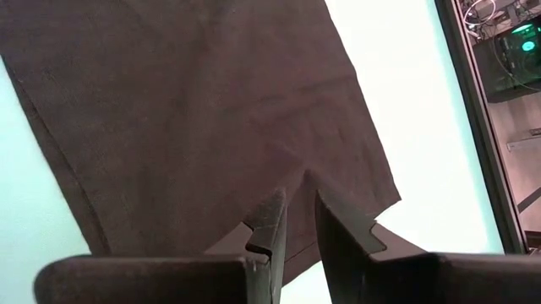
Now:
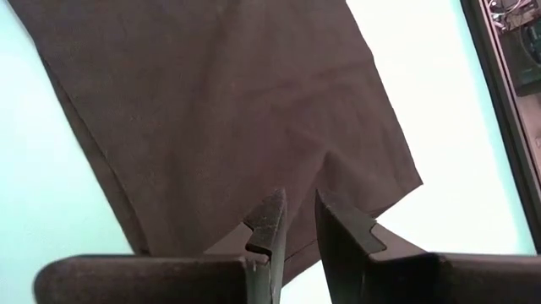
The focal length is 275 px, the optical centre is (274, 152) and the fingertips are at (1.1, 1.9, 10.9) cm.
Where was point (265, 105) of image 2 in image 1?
[246, 119]
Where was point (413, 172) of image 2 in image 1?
[392, 188]
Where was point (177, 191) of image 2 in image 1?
[150, 206]
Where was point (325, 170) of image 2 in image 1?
[305, 187]
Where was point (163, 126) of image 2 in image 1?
[138, 139]
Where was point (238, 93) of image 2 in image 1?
[218, 106]
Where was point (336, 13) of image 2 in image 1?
[319, 29]
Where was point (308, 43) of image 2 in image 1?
[291, 58]
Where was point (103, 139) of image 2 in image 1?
[72, 152]
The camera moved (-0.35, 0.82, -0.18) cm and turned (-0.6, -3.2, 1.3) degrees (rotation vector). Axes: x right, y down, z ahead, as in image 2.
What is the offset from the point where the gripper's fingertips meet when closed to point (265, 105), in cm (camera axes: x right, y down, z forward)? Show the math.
In image 1: (246, 119)
Lens distortion: small
Corrected for the turn = (246, 119) rotated by (0.6, 3.2, -1.3) degrees = (261, 117)
Disparity in y = 117 − 105 = 12 px
Pixels from centre = 117 − 152 = -35 px
Depth = (focal length × move down − pixels from centre × move ahead) / disparity = (275 × 0.82 − (-35) × (-0.18)) / 12 = (225.5 − 6.3) / 12 = 219.2 / 12 = 18.3 cm
Right of the camera = (x − centre x) × depth / focal length = (265 − 274) × 18.3 / 275 = -0.6 cm
Down from the camera = (y − centre y) × depth / focal length = (105 − 152) × 18.3 / 275 = -3.1 cm
From the fingertips = (right, down, depth) − fingertips = (-0.6, -3.1, 18.3) − (1.1, 1.9, 10.9) = (-1.7, -5.0, 7.4) cm
If I closed now, would that point be between the fingertips? no
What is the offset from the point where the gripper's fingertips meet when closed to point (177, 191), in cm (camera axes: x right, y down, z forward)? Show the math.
In image 1: (150, 206)
Lens distortion: small, but the shift is too small to rely on once the turn is undone
Estimated depth ≈ 15.4 cm
Right of the camera = (x − centre x) × depth / focal length = (177 − 274) × 15.4 / 275 = -5.4 cm
Down from the camera = (y − centre y) × depth / focal length = (191 − 152) × 15.4 / 275 = 2.2 cm
From the fingertips = (right, down, depth) − fingertips = (-5.4, 2.2, 15.4) − (1.1, 1.9, 10.9) = (-6.5, 0.3, 4.5) cm
If I closed now, would that point be between the fingertips? no
